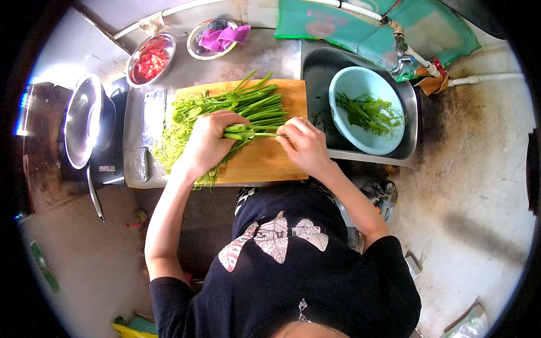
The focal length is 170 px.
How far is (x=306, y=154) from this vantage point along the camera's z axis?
1.010 feet

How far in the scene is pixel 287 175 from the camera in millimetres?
478

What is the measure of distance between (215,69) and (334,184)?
456mm

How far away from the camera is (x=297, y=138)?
305 millimetres

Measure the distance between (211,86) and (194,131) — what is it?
0.27m

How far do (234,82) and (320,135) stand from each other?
0.29 meters

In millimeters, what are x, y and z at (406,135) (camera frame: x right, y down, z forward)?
(544, -153, 565)

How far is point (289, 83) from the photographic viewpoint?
1.423 ft

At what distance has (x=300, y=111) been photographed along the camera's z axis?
44.2 centimetres

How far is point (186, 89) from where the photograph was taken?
1.345ft

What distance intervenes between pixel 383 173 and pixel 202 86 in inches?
32.46

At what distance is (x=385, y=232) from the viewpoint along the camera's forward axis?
0.32 m

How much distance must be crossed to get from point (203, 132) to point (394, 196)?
964 millimetres

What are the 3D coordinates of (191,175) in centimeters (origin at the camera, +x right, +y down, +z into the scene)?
(-12.1, 0.5, 22.3)

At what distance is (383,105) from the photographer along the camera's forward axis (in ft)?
1.92

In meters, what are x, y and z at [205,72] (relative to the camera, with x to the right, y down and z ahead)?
(-0.218, -0.301, 0.426)

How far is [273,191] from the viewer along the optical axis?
18.43 inches

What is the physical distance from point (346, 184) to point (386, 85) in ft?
1.68
